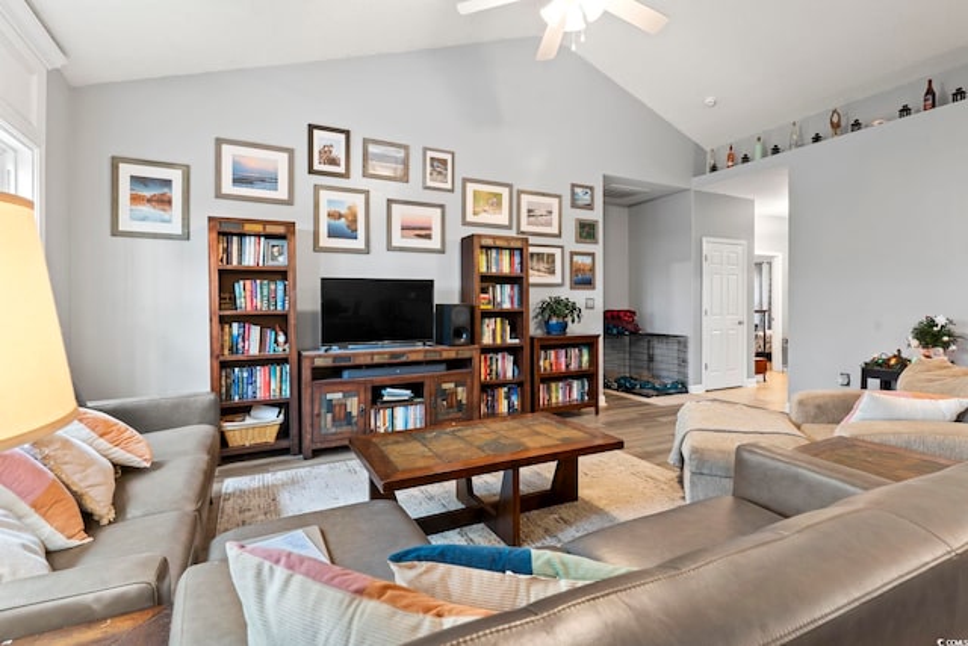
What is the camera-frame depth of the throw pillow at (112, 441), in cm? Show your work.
Edges: (75, 417), (152, 463)
Physical span across the view ≈ 36.8 cm
Span in pixels = √((152 - 75)² + (463 - 417)²) = 90 px
Focal length ≈ 460 px
Depth = focal length · physical span / span in pixels = 460 · 36.8 / 90 = 188.1 cm
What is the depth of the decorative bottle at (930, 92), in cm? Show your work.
Edges: (929, 78), (929, 110)
Physical span across the view ≈ 26.3 cm
Span in pixels = 110 - 78 = 32 px
Depth = focal length · physical span / span in pixels = 460 · 26.3 / 32 = 378.1 cm
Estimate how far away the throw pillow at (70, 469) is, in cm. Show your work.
Edges: (39, 439), (113, 521)
Physical span across the view ≈ 36.0 cm
Span in pixels = √((113 - 39)² + (521 - 439)²) = 110 px
Depth = focal length · physical span / span in pixels = 460 · 36.0 / 110 = 150.5 cm
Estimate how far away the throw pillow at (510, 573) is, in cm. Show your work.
Edges: (389, 555), (631, 570)
Physical span across the view ≈ 35.4 cm
Span in pixels = √((631 - 389)² + (570 - 555)²) = 242 px
Depth = focal length · physical span / span in pixels = 460 · 35.4 / 242 = 67.3 cm
